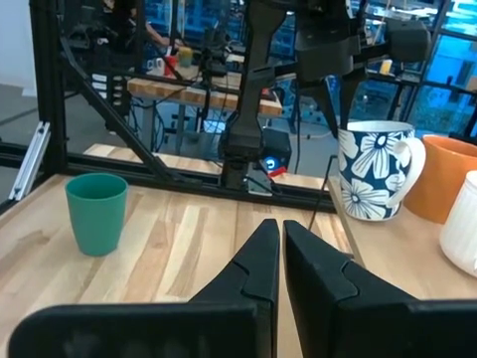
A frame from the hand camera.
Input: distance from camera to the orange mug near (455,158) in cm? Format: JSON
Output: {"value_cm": 38.0}
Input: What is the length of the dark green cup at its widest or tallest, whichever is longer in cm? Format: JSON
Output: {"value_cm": 11.8}
